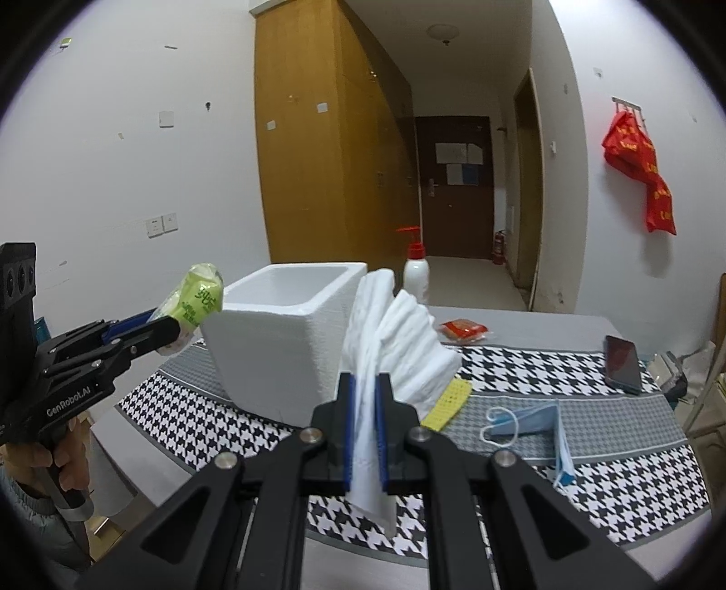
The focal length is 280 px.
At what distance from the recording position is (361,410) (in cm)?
10.8

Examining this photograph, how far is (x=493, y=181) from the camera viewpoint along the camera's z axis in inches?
125.07

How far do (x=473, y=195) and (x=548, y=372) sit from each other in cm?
363.4

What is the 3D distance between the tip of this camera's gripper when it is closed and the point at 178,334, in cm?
13.2

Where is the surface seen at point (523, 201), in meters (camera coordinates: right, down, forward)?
(1.575, -1.052, 2.260)

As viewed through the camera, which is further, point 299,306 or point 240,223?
point 240,223

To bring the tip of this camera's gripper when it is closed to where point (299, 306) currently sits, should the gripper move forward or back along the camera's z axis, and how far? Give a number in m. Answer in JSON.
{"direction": "forward", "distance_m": 0.131}

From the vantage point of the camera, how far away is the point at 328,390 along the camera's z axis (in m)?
0.288

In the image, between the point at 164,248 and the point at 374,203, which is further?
the point at 374,203

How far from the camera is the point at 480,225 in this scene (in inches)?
137.93

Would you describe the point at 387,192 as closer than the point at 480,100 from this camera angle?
Yes

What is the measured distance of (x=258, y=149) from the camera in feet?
4.823

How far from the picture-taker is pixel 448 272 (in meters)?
3.223

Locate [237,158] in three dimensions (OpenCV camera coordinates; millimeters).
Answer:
(-741, -880, 1336)

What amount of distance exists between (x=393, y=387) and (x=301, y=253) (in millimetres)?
1651

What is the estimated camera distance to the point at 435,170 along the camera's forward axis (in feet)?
11.149

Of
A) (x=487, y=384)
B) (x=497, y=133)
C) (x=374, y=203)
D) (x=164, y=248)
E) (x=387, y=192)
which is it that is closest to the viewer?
(x=487, y=384)

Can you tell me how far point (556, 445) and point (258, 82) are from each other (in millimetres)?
2114

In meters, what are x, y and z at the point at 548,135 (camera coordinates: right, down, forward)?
(1.231, -1.155, 1.273)

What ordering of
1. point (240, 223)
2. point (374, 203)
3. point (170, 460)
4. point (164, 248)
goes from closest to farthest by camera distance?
point (170, 460) < point (164, 248) < point (240, 223) < point (374, 203)

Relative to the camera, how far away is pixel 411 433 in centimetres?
7.8

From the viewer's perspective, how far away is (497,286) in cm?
272.5

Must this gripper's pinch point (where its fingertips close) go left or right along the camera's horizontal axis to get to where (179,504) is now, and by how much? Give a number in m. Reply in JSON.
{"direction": "left", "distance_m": 0.046}

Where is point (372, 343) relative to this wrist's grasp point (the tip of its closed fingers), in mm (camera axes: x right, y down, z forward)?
(3, -20, 6)

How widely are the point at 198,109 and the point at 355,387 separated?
1626 mm

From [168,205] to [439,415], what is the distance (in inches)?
53.19

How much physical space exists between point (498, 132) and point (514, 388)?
3.853m
